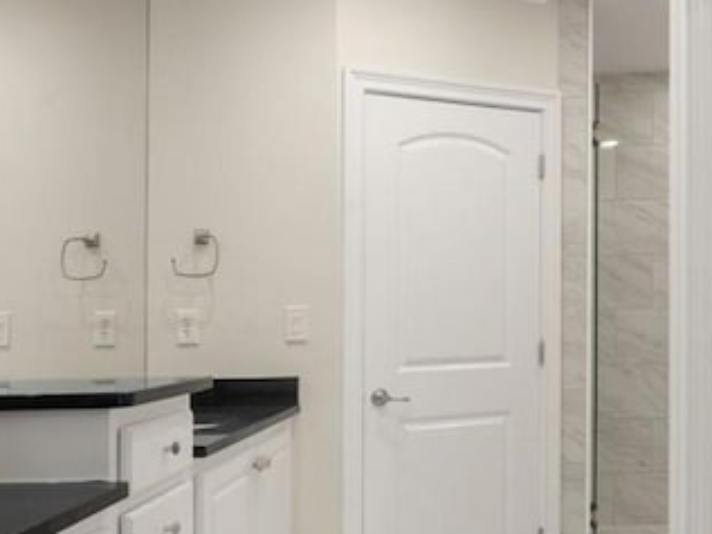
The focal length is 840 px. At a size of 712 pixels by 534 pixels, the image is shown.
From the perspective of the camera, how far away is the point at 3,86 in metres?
2.39

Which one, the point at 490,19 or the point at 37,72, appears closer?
the point at 37,72

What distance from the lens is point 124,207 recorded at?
3.06m

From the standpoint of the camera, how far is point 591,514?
3.43m

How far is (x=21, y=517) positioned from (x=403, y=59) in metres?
2.42

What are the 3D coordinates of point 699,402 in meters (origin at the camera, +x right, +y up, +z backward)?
(0.85, -0.34, -2.00)

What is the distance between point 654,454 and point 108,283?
311 centimetres

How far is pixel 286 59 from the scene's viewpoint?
3224mm

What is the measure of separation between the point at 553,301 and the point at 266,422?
1360 mm

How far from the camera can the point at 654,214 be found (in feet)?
15.3

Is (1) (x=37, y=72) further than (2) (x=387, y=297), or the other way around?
(2) (x=387, y=297)

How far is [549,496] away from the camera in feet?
10.8

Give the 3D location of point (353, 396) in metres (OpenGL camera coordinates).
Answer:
(0.00, -0.47, -3.05)

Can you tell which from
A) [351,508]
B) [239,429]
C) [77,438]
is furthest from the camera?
[351,508]

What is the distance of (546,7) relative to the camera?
3.49 m

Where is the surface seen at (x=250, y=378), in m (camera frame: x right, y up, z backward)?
(-0.38, -0.41, -3.09)

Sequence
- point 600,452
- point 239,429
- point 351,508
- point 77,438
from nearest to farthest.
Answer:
point 77,438 < point 239,429 < point 351,508 < point 600,452

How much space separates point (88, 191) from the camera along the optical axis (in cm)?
285

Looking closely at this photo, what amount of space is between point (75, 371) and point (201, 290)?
59 cm

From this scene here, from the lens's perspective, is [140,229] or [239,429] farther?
[140,229]

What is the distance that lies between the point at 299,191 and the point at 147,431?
162 centimetres

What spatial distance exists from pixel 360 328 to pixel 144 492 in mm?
1502

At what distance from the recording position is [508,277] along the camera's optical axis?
331 centimetres
